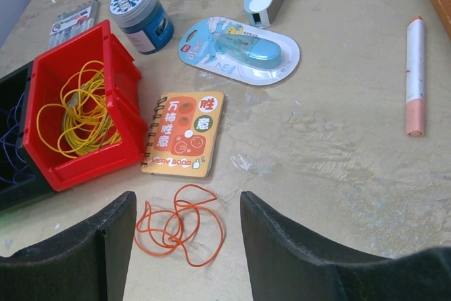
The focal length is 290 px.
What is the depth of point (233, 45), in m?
0.338
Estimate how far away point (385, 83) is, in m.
0.271
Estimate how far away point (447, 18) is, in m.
0.250
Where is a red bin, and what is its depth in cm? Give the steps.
Position in the image: (96, 45)
Endpoints: (23, 144), (137, 83)
Size in the image = √((137 − 23)² + (144 − 83)²) = 129 px
Physical size ≈ 15.9 cm
Depth = focal length × physical size / size in the image = 290 × 15.9 / 129 = 35.7 cm
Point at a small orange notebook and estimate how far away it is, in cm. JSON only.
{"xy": [178, 155], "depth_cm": 32.0}
